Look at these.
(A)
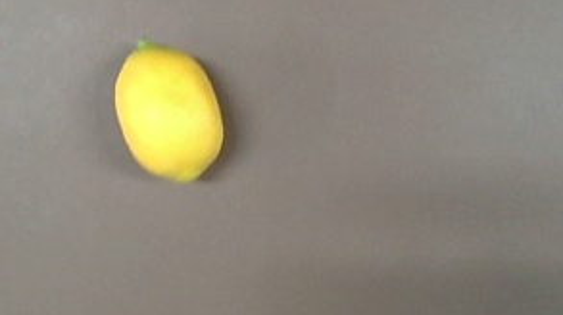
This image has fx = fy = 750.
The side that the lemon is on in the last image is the left.
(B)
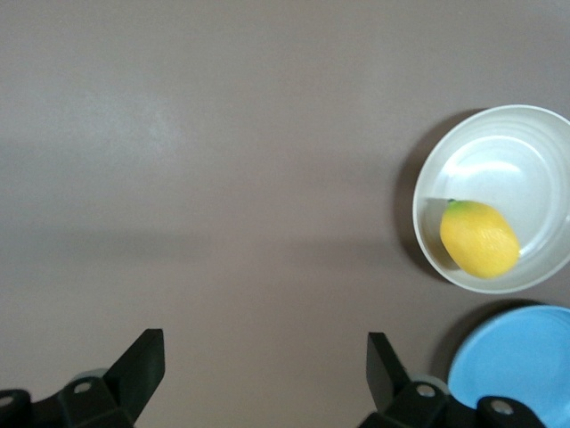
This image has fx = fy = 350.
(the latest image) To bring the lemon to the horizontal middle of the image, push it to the left.
